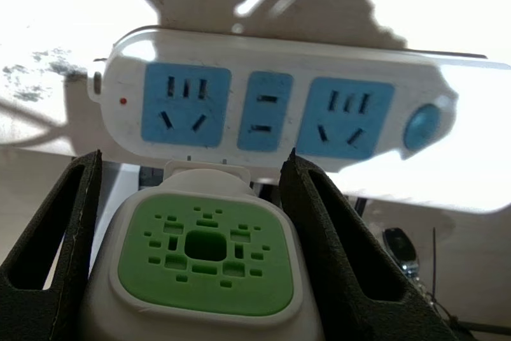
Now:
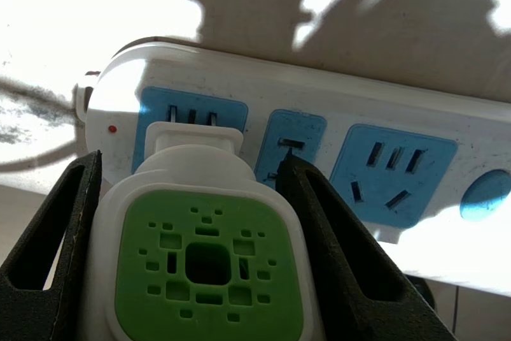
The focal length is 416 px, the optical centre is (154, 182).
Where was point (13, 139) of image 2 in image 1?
[36, 97]
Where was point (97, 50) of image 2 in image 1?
[110, 8]
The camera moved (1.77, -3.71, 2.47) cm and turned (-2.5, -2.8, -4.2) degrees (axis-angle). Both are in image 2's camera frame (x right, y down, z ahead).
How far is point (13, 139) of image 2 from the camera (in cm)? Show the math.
In image 1: (36, 97)
Lens distortion: small
Corrected for the turn = (36, 97) rotated by (2.5, 2.8, 4.2) degrees = (64, 71)
Disparity in y = 71 - 139 = -68 px
Pixels from centre = 71 - 182 = -111 px
Depth = (focal length * move down - pixels from centre * move ahead) / disparity = (416 * (-3.71) - (-111) * 2.47) / (-68) = (-1543.36 - (-274.17)) / (-68) = -1269.19 / (-68) = 18.7 cm
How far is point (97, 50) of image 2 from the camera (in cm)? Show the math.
In image 1: (110, 8)
Lens distortion: small
Corrected for the turn = (110, 8) rotated by (2.5, 2.8, 4.2) degrees = (144, -15)
Disparity in y = -15 - 50 = -65 px
Pixels from centre = -15 - 182 = -197 px
Depth = (focal length * move down - pixels from centre * move ahead) / disparity = (416 * (-3.71) - (-197) * 2.47) / (-65) = (-1543.36 - (-486.59)) / (-65) = -1056.77 / (-65) = 16.3 cm
